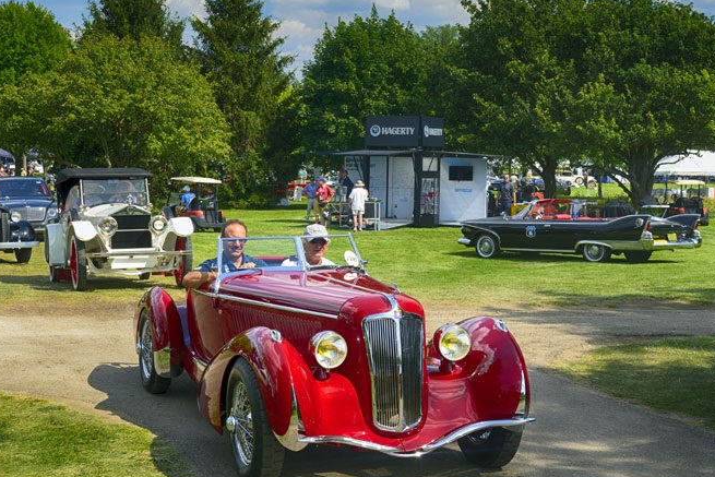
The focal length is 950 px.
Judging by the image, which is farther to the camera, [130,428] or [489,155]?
[489,155]

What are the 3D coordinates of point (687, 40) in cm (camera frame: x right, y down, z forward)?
(1460, -878, 4270)

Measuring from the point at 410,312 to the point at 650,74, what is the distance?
3712 centimetres

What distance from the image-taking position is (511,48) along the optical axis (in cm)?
4422

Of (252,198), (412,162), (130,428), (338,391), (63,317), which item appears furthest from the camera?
(252,198)

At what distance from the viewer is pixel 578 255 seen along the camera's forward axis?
25190 millimetres

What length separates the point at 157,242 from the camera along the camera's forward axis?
57.4ft

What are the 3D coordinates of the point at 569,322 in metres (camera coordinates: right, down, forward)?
(3.10, 1.23, 14.14)

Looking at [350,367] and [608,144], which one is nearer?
[350,367]

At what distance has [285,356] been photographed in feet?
20.5

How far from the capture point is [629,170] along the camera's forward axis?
4260 centimetres

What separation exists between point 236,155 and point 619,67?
2394cm

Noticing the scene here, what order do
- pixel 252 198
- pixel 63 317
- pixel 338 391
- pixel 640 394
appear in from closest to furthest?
pixel 338 391 < pixel 640 394 < pixel 63 317 < pixel 252 198

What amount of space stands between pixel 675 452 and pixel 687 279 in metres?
13.3

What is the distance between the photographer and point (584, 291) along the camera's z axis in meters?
18.0

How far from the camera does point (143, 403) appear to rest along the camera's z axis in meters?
8.69

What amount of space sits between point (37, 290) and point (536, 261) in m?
12.3

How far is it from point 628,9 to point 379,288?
40019 mm

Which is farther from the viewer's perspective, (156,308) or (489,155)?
(489,155)

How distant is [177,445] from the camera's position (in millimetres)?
7334

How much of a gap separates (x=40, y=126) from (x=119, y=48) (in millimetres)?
5642

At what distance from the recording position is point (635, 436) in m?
7.89

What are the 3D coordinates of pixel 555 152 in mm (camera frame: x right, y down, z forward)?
(8659, -3800, 42067)
